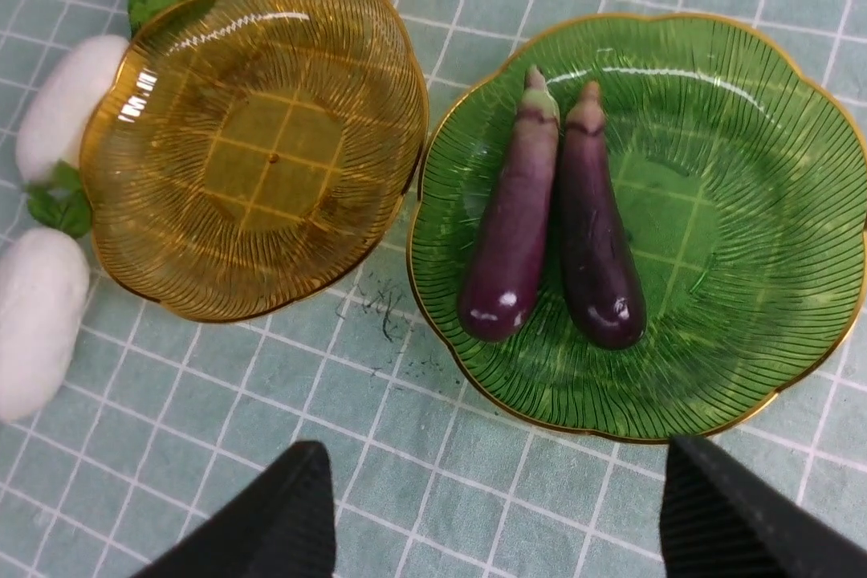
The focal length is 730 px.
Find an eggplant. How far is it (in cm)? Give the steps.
Position in the image: (506, 259)
Edges: (486, 341), (550, 95)
Size in the image = √((550 − 486)² + (341 − 95)²) = 254 px
Actual size ≈ 15.3 cm
Distance from the camera = focal length × actual size ÷ size in the image = 730 × 15.3 ÷ 254 = 44.0 cm
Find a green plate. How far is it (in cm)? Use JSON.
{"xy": [738, 155], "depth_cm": 42.7}
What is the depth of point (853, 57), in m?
0.428
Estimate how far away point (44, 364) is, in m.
0.467
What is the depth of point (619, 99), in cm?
44.4
